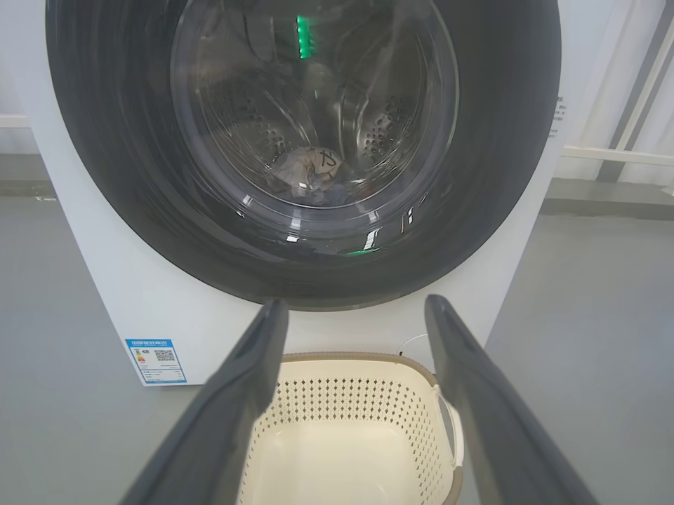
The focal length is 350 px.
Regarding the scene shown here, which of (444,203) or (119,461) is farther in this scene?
(119,461)

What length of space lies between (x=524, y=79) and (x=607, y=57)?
1.142 meters

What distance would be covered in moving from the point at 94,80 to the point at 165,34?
7.7 centimetres

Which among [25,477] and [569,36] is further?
[25,477]

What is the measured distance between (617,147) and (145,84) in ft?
5.187

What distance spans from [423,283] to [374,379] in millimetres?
180

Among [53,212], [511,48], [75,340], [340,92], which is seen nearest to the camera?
[511,48]

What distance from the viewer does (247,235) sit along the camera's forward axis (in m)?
0.417

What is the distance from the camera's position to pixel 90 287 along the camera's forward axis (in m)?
0.806

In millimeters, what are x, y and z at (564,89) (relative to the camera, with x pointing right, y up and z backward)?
(257, 185, -361)

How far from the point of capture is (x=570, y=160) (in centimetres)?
128.6

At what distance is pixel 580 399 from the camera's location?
0.581m

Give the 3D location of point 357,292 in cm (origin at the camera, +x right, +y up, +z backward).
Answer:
(2.6, -5.2, -44.3)

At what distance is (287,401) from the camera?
537mm

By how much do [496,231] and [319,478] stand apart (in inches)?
16.82

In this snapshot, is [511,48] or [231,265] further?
[231,265]

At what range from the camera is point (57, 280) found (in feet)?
2.719

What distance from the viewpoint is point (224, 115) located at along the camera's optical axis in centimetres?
38.5

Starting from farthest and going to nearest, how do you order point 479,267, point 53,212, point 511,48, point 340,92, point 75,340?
point 53,212
point 75,340
point 479,267
point 340,92
point 511,48

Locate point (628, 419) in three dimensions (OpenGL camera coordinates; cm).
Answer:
(50.5, -29.1, -54.8)

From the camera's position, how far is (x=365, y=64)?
35.9 cm

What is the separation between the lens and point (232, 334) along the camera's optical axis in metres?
0.532

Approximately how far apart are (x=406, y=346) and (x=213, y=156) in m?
0.404
